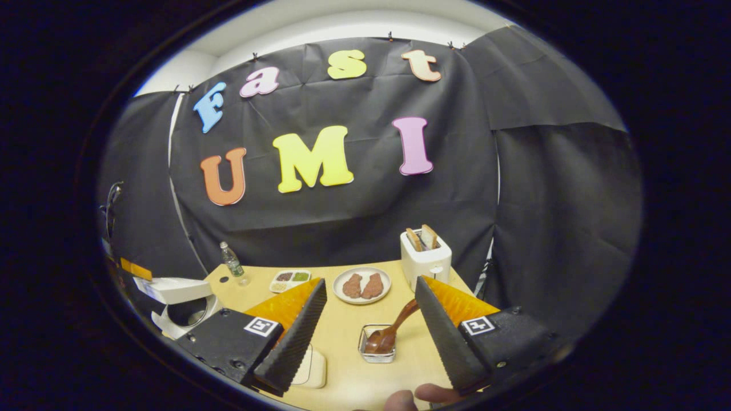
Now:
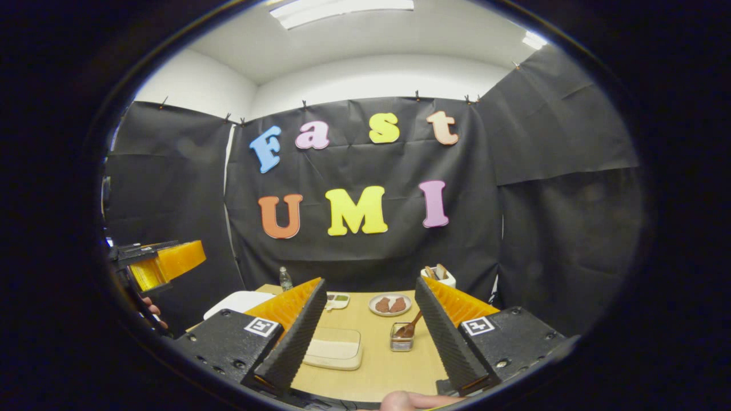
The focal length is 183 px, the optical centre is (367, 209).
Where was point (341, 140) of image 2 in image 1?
[292, 80]
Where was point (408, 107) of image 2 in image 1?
[378, 45]
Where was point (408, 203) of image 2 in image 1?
[379, 144]
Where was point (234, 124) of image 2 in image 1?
[182, 93]
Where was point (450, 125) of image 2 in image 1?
[430, 63]
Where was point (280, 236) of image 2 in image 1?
[226, 201]
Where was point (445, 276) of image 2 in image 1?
[436, 244]
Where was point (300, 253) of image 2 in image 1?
[250, 221]
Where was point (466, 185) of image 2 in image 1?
[453, 126]
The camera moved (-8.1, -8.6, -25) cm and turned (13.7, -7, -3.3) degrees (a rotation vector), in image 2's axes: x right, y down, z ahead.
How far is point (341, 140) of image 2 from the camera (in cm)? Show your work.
In image 1: (292, 80)
Lens distortion: too large to triangulate
Depth by eye ≈ 110.4 cm
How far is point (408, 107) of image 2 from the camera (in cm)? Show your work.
In image 1: (378, 45)
Lens distortion: too large to triangulate
Depth by eye ≈ 113.0 cm
